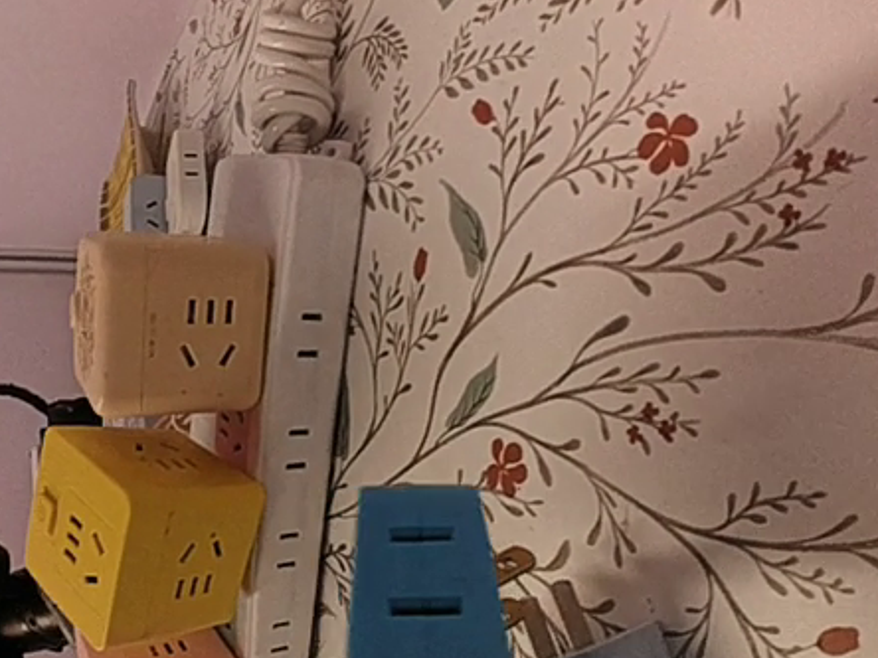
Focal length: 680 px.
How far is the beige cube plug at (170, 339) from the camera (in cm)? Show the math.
Real size ~ 5.6 cm
Edge pixels: (170, 236), (170, 411)
Size in the image = 411 - 236 = 175 px
Distance = focal length * real size / size in the image = 680 * 5.6 / 175 = 21.8 cm
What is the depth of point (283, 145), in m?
0.246
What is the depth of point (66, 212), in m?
0.807
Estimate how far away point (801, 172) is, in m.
0.104
